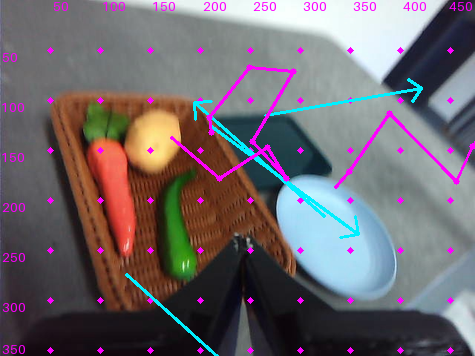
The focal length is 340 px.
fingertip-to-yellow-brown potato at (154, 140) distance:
286 mm
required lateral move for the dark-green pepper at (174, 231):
Left
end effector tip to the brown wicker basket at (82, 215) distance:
226 mm
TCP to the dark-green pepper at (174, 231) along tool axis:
198 mm
